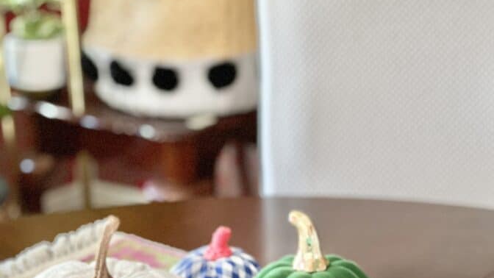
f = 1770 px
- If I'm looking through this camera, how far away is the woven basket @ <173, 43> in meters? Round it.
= 3.2
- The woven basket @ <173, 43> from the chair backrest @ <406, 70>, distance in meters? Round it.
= 0.8
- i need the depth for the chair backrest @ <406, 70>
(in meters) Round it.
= 2.6
